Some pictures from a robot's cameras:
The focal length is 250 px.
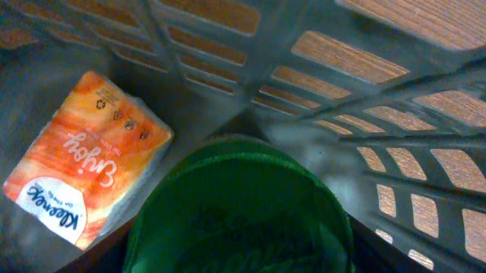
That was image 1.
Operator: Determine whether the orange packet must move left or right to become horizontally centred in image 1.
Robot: Right.
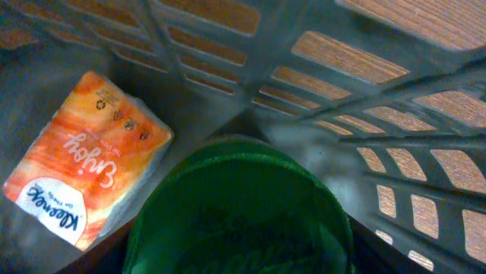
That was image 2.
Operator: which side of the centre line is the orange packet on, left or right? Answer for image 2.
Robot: Left.
